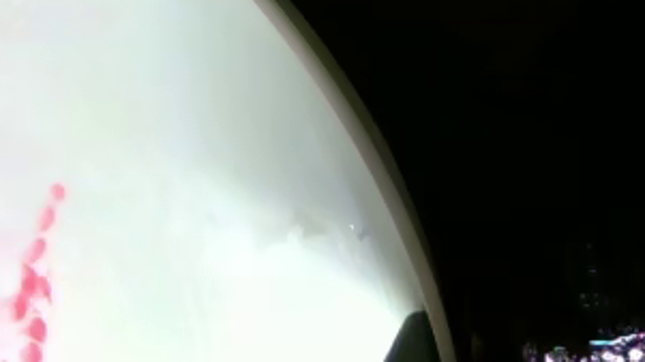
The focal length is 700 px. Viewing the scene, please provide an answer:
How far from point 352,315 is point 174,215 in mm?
30

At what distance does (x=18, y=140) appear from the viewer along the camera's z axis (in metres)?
0.112

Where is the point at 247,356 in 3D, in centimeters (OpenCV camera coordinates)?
(-1.1, 2.6, 11.0)

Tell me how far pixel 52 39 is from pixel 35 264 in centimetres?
3.9

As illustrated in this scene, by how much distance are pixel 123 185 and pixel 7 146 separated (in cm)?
2.0

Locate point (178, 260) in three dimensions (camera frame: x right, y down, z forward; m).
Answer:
(-0.021, 0.011, 0.109)

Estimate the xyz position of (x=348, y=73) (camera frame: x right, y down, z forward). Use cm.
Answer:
(0.3, -1.4, 8.8)

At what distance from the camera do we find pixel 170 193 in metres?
0.105

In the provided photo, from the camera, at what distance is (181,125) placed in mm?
100

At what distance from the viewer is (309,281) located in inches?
3.97

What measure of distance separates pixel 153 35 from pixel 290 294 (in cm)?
4.0

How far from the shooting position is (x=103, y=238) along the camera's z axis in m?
0.113

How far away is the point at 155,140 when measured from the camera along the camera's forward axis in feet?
0.336

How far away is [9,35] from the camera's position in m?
0.105

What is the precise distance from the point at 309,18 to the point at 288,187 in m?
0.024

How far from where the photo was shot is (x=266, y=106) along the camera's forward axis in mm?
94

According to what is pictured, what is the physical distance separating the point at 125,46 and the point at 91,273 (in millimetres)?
39

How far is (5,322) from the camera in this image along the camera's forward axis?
5.12 inches
